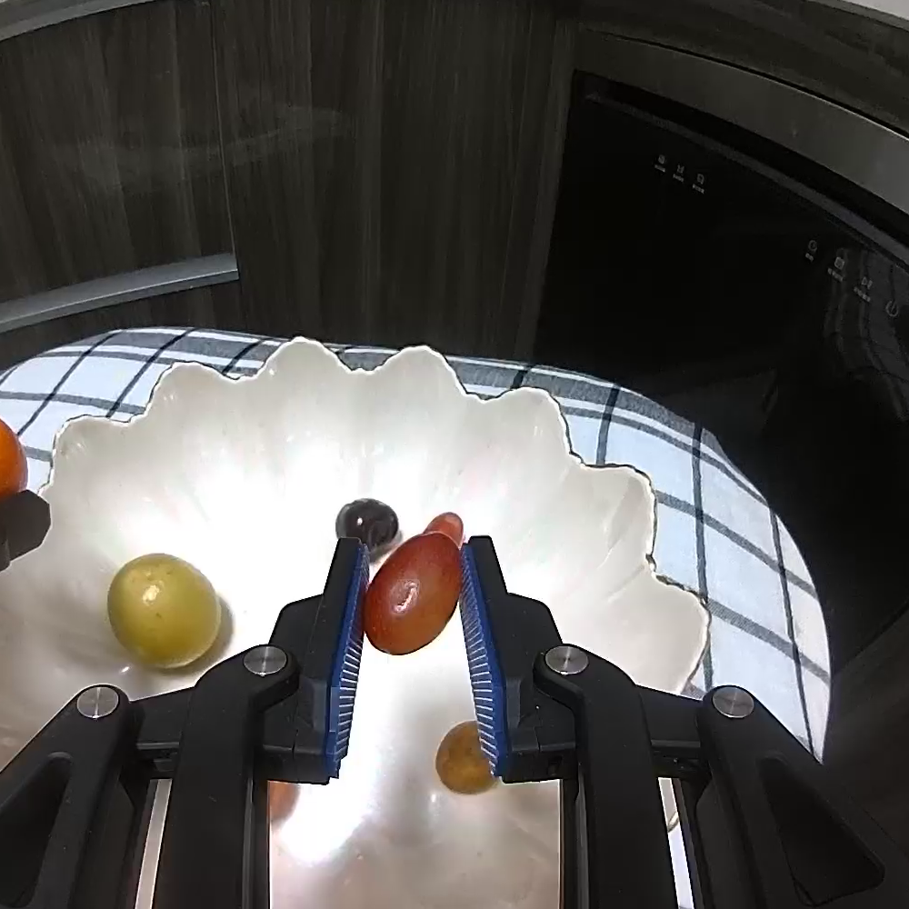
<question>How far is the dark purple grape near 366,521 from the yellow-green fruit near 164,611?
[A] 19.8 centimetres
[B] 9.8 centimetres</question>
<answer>B</answer>
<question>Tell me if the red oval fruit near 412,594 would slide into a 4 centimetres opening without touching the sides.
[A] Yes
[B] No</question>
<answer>A</answer>
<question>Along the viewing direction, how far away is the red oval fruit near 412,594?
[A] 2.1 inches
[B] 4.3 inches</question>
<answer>B</answer>
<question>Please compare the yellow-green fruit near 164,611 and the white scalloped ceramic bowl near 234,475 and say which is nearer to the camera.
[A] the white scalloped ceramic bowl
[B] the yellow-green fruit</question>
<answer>B</answer>
